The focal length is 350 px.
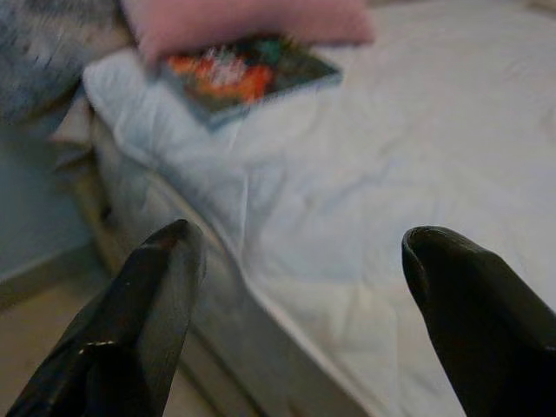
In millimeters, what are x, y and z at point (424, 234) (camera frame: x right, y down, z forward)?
(39, 8, 94)

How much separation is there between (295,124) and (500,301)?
1.123ft

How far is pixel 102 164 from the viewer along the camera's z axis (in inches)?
21.82

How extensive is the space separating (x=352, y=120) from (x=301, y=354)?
252 millimetres

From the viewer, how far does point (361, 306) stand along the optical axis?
0.830ft

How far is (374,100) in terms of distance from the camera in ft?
1.439

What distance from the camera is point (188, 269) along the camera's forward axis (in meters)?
0.087

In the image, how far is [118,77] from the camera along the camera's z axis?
1.606 ft

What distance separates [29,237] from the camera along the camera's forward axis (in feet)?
2.710

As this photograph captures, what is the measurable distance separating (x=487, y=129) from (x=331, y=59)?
0.263 m

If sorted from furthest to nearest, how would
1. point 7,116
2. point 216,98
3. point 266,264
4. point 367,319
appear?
point 7,116
point 216,98
point 266,264
point 367,319

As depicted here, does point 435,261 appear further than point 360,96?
No

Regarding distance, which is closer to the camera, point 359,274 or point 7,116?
point 359,274

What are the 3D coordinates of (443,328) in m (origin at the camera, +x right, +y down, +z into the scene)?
(0.039, 0.029, 0.082)

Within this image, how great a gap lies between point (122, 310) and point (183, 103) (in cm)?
41.2

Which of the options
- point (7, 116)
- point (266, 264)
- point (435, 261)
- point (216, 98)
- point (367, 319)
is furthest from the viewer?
point (7, 116)

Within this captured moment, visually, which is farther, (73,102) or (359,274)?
(73,102)

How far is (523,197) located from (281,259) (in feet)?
0.689

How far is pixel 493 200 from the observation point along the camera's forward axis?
29.2 cm

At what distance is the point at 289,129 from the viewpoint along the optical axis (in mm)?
382

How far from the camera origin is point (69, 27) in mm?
521

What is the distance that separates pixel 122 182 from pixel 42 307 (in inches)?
22.72

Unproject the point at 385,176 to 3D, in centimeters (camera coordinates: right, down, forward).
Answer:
(9.7, -2.6, 31.9)
